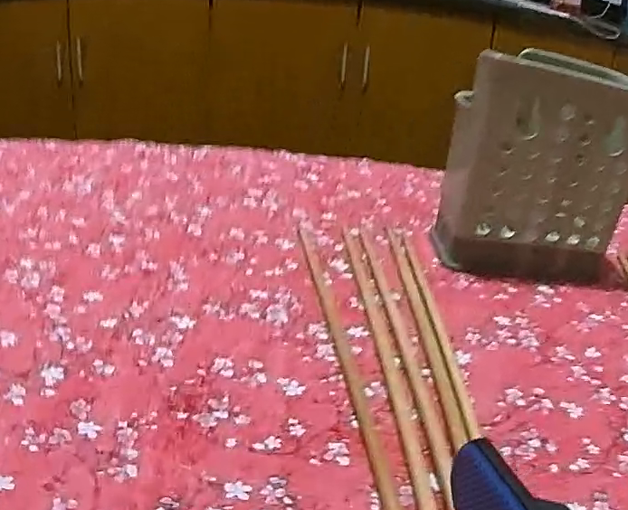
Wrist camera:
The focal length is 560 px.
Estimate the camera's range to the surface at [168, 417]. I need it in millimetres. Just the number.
222
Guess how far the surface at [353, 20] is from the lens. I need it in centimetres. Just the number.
134.2
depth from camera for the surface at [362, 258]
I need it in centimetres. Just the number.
35.7
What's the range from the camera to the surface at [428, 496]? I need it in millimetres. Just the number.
199
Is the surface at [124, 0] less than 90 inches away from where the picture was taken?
Yes.
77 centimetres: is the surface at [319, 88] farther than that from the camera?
Yes.
